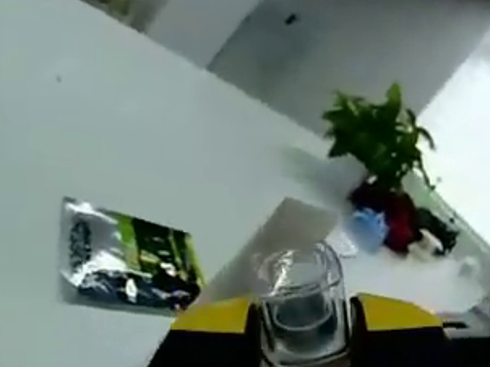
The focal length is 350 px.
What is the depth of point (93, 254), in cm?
25.9
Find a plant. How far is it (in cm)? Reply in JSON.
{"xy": [382, 133], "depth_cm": 99.7}
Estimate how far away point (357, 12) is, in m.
2.760
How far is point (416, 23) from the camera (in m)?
2.472
